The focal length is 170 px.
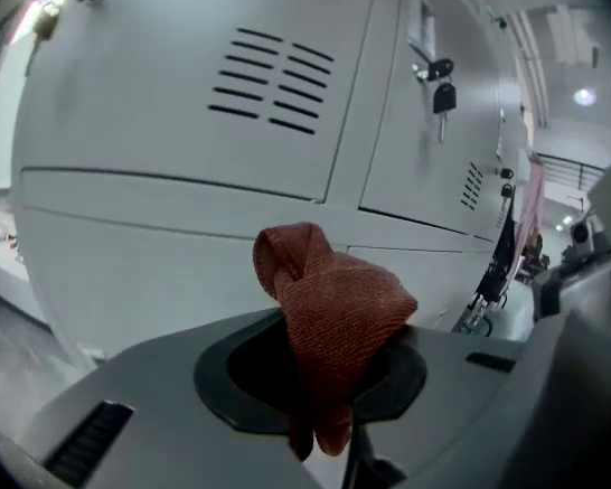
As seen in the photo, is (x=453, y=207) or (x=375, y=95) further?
(x=453, y=207)

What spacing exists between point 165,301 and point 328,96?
0.575 feet

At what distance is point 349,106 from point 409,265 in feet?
0.543

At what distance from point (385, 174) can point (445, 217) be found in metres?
0.122

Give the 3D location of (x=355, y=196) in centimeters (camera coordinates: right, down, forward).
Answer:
(3.6, -3.4, 11.4)

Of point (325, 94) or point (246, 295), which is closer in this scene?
point (325, 94)

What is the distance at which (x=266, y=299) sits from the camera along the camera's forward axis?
0.401ft

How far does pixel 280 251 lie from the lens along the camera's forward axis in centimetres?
9.0

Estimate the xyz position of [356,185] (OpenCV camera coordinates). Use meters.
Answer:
(0.036, -0.041, 0.111)

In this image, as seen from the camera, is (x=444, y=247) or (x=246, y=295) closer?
(x=246, y=295)

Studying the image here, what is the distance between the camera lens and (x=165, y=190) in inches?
2.91

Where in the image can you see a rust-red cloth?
(335, 307)

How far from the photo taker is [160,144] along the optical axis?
0.064 m

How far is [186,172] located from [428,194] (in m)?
0.198

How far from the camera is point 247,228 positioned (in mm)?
98

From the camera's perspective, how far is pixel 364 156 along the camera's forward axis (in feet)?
0.343

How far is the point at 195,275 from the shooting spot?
0.321ft

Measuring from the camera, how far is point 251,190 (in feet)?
0.298
